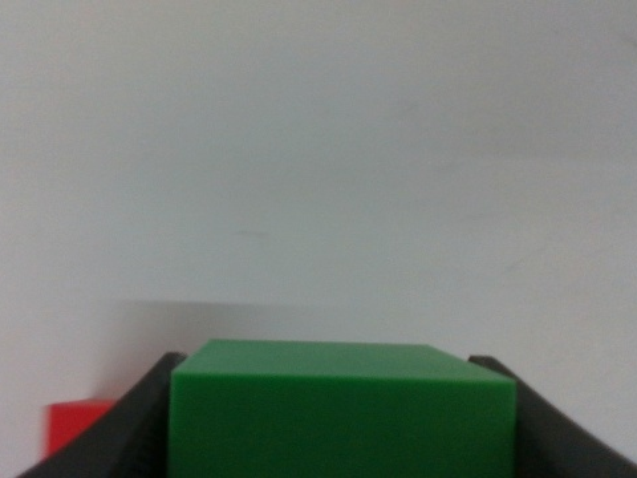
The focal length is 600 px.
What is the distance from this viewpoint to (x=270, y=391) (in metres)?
0.095

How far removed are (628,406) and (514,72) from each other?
0.596 ft

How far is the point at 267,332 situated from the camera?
0.300 metres

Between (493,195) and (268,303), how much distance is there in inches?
5.15

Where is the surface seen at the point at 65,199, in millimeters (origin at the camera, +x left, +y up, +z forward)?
(126, 20, 296)

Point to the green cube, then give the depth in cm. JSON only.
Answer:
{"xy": [344, 404], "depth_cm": 9.5}

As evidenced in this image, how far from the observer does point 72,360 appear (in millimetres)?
282

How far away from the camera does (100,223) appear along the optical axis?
0.295 m

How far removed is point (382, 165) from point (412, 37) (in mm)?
75

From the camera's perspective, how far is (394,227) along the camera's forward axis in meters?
0.315

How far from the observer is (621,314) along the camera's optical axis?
310 millimetres

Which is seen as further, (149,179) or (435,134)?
(435,134)

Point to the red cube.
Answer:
[81, 424]

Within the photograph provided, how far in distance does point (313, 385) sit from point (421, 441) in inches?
0.77

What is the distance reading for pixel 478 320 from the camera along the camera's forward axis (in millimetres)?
308

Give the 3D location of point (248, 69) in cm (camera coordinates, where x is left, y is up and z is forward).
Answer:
(3.7, 8.9, 31.5)

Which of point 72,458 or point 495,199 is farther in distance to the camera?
point 495,199

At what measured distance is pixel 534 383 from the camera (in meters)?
0.303

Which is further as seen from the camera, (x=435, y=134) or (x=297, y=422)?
(x=435, y=134)
